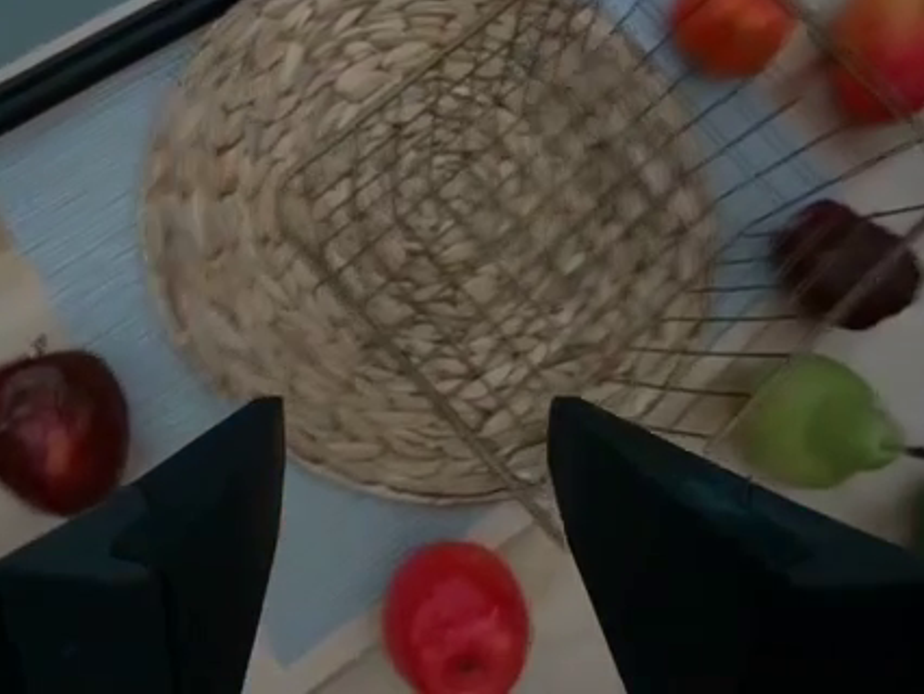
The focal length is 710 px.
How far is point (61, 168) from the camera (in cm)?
43.8
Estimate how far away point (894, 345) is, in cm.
48.2
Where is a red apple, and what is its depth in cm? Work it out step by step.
Location: (48, 410)
Opposite edges: (49, 354), (49, 510)
Span in the image = 510 - 354 = 156 px
Actual span: about 7.9 cm
Depth = focal length * actual span / span in the image = 710 * 7.9 / 156 = 36.0 cm
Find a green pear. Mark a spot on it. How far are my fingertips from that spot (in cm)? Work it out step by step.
Where the fingertips would meet: at (425, 433), depth: about 11.0 cm
Green pear: at (816, 426), depth: about 39.6 cm
Ahead = object depth - fingertip depth = 39.6 - 11.0 = 28.6 cm
Right of the fingertips: about 24.9 cm
Down from the fingertips: about 4.7 cm
Distance = sqrt(ahead^2 + right^2 + down^2) = sqrt(28.6^2 + 24.9^2 + 4.7^2) = 38.2 cm
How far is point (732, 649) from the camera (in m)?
0.064
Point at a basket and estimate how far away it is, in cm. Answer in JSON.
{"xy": [469, 204], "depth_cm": 45.4}
